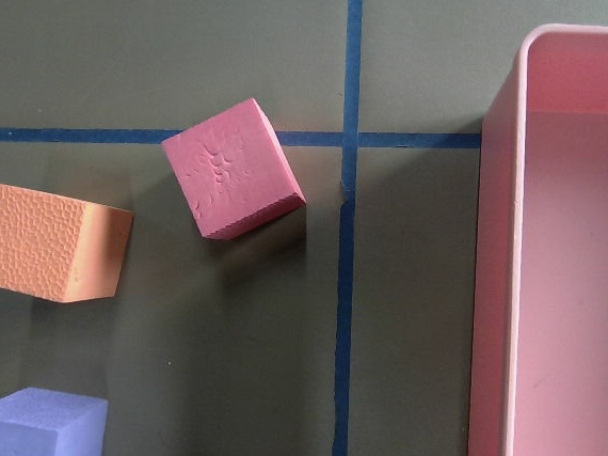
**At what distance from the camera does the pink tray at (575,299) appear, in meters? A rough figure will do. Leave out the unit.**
0.31

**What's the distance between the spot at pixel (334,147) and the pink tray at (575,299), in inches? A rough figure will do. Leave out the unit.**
7

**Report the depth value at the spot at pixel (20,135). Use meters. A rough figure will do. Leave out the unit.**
0.36

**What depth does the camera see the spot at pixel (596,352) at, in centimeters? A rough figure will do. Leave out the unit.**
31

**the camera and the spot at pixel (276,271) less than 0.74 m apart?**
yes

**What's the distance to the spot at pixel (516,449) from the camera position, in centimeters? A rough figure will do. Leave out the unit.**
31

